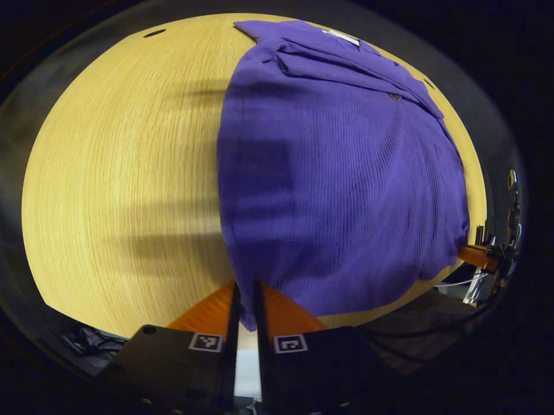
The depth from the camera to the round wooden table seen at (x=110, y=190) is 4.3 in.
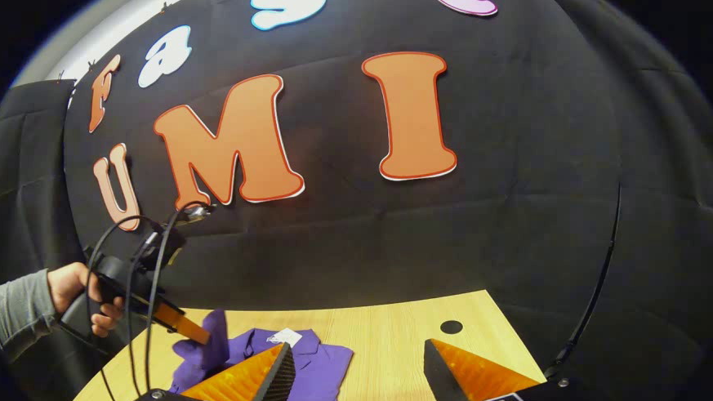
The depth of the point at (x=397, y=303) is 26.6 in.
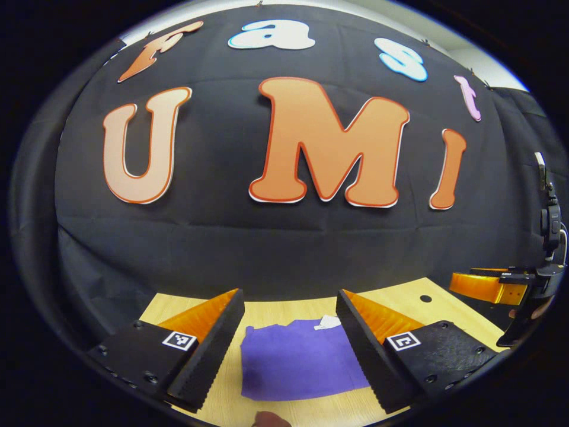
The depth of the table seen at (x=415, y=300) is 19.7 in.
